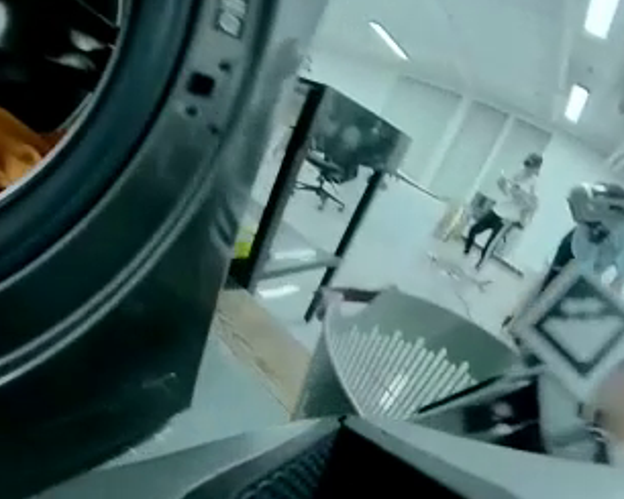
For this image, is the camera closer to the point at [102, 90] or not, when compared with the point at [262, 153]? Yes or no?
yes
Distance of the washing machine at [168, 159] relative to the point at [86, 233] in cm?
8.0
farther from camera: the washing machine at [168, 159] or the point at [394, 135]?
point at [394, 135]
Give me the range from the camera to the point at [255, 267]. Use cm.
83.3
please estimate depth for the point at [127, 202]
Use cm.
21.3
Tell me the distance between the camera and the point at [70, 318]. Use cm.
21.5
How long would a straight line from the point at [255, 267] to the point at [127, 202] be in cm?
62.6
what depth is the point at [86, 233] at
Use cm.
20.1
